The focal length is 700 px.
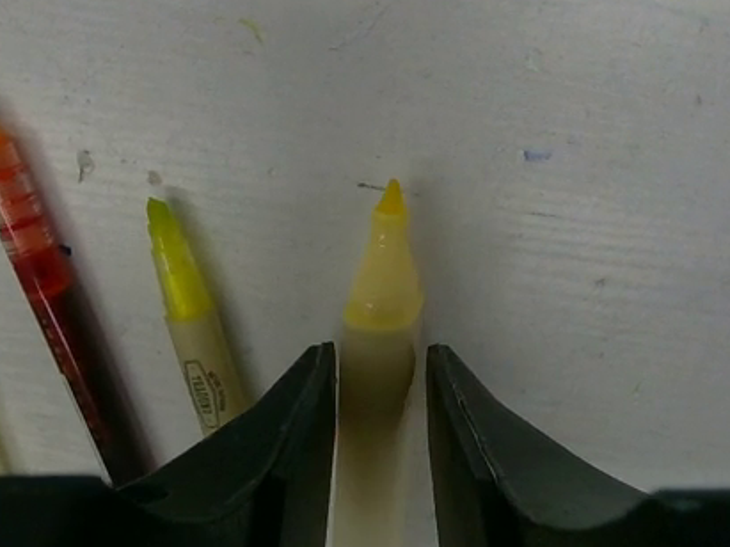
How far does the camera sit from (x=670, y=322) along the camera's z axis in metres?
0.153

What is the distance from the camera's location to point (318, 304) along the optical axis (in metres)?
0.156

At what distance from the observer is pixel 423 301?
0.154 metres

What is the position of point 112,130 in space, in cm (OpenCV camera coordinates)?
(-5.2, -3.0, 14.5)

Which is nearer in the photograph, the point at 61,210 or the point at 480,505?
the point at 480,505

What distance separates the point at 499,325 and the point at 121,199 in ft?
0.284

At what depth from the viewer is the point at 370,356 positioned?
145 mm

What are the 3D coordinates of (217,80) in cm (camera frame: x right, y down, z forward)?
(-3.0, -3.9, 13.9)

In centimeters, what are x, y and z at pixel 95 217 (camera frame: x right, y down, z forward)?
(-5.8, -1.2, 15.2)

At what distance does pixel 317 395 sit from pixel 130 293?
2.58 inches

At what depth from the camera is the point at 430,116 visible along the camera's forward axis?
139 millimetres

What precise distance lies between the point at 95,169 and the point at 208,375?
1.98 inches

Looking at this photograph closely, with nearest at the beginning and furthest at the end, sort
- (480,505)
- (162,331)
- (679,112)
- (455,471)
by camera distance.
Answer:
(480,505) → (455,471) → (679,112) → (162,331)

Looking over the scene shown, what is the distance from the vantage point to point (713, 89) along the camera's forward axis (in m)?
0.134

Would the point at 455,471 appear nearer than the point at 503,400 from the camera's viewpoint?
Yes

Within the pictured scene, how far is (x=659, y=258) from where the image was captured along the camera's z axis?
0.147m

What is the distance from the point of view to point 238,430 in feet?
0.314

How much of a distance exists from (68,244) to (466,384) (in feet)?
0.308

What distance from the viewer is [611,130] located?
0.453 ft

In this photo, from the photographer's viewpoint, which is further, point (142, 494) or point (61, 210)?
point (61, 210)

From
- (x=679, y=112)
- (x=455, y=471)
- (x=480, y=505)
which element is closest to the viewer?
(x=480, y=505)

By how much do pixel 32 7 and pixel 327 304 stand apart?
0.085 metres

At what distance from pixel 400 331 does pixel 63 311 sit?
0.073 meters
